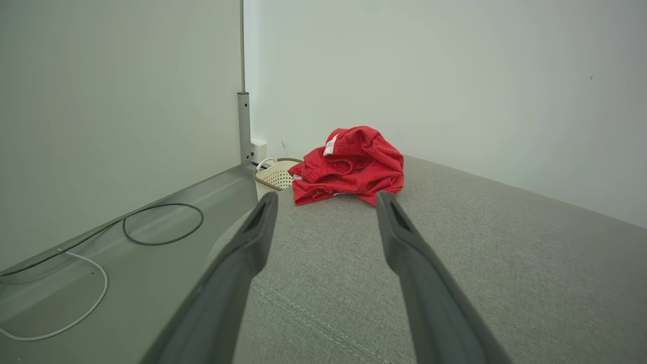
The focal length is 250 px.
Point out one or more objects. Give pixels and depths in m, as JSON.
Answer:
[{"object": "garment", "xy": [351, 164], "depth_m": 0.379}]

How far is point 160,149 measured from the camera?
0.72m

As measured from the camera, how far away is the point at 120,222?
0.76 m

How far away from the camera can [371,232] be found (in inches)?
12.26

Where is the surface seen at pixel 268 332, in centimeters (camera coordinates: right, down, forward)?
(-5.1, 15.7, 24.4)

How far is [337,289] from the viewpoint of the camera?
25.5cm

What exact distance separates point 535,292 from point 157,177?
2.854 ft

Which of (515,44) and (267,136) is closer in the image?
(515,44)

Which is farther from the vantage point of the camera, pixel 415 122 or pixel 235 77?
pixel 235 77

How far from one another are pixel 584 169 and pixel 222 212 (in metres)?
1.02

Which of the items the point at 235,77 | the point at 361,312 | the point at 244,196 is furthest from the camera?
the point at 244,196

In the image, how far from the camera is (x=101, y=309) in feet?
1.67

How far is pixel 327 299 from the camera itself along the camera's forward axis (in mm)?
251

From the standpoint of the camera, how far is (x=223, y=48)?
79.1cm

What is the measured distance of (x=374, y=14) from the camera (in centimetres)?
67.2

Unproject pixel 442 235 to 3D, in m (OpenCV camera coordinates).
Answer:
(0.152, 0.076, 0.306)

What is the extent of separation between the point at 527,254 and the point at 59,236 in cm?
91.1

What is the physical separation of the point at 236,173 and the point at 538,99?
3.386 feet
